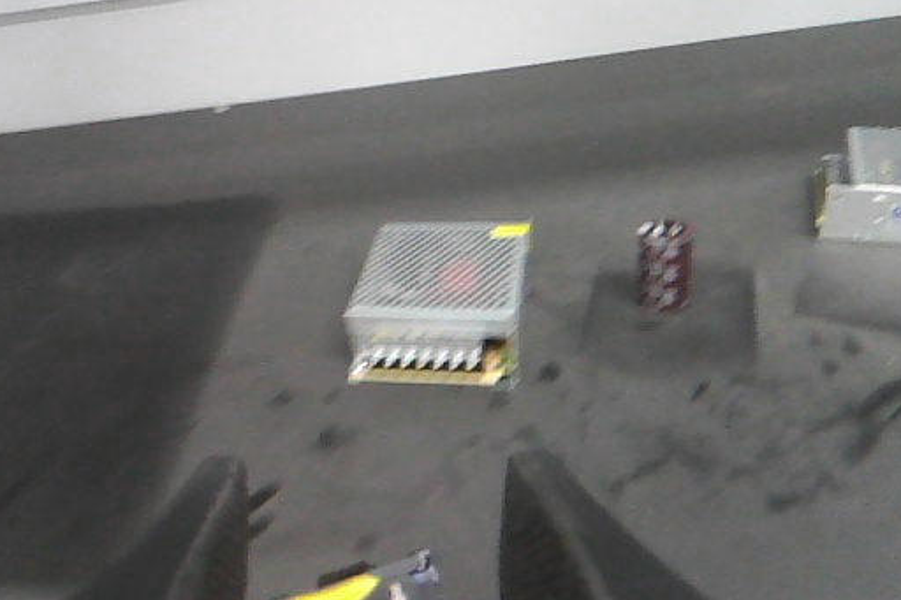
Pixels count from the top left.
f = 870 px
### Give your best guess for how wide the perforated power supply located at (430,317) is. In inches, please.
3.9 in.

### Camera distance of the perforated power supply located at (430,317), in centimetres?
49.0 cm.

